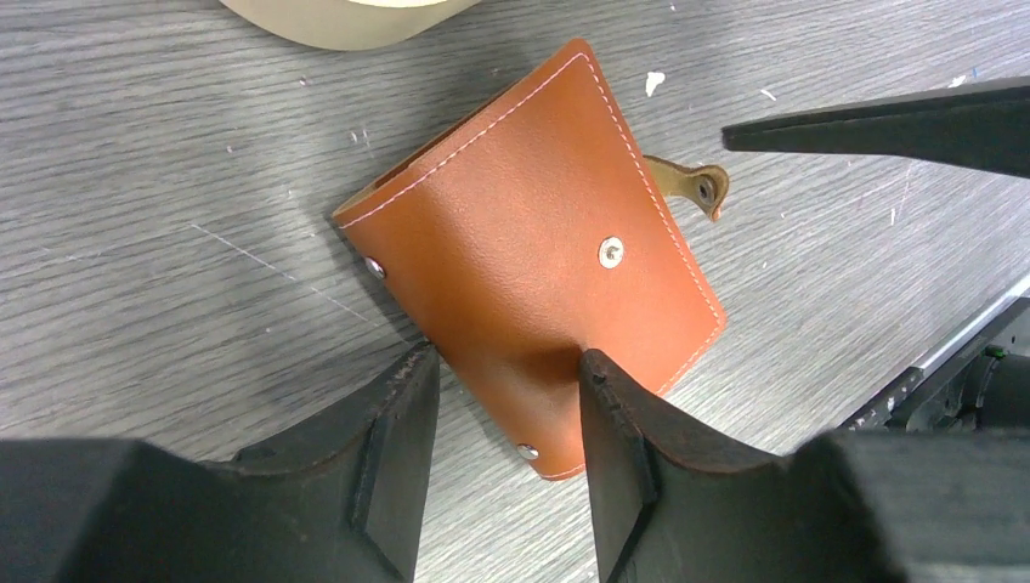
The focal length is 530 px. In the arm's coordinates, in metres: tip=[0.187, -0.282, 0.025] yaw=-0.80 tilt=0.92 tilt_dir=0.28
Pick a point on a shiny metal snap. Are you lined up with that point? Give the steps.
Shiny metal snap: at (612, 249)
Where the gripper would land if lowered straight down: (506, 357)
Gap right in the image ~ 0.025 m
Gap up in the image ~ 0.030 m
Image right, in the arm's axes = (cos(yaw), sin(yaw)) = (cos(-0.80), sin(-0.80)) = (0.697, -0.717)
Image up, in the arm's axes = (-sin(yaw), cos(yaw)) = (0.717, 0.697)
Move = gap right * image right + gap up * image up = 0.025 * (0.697, -0.717) + 0.030 * (0.717, 0.697) = (0.039, 0.003) m
New position = tip + move = (0.187, -0.282) + (0.039, 0.003) = (0.226, -0.279) m
Distance to move = sqrt(0.039**2 + 0.003**2) = 0.039 m
Lined up (within 0.02 m)? 0.039 >= 0.02, so no
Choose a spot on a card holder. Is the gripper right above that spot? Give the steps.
Card holder: at (513, 231)
Where the gripper would land if lowered straight down: (506, 357)
Gap right in the image ~ -0.007 m
Gap up in the image ~ 0.035 m
Image right, in the arm's axes = (cos(yaw), sin(yaw)) = (cos(-0.80), sin(-0.80)) = (0.697, -0.717)
Image up, in the arm's axes = (-sin(yaw), cos(yaw)) = (0.717, 0.697)
Move = gap right * image right + gap up * image up = -0.007 * (0.697, -0.717) + 0.035 * (0.717, 0.697) = (0.020, 0.029) m
New position = tip + move = (0.187, -0.282) + (0.020, 0.029) = (0.207, -0.253) m
Distance to move = sqrt(0.020**2 + 0.029**2) = 0.035 m
Lined up (within 0.02 m)? 0.035 >= 0.02, so no
